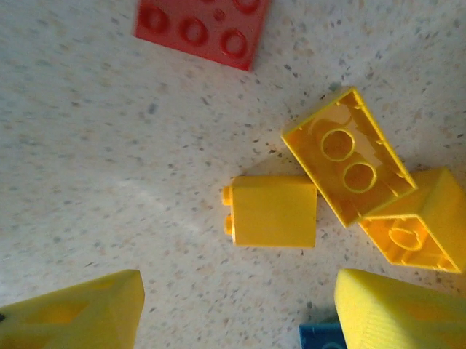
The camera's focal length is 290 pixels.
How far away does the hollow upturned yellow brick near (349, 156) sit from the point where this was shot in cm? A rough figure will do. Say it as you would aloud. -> eleven centimetres
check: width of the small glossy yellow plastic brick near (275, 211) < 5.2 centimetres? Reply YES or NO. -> YES
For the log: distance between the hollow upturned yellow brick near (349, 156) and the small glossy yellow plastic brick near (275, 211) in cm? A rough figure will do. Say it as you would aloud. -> four centimetres
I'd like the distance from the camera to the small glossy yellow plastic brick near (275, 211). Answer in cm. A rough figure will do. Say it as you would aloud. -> thirteen centimetres
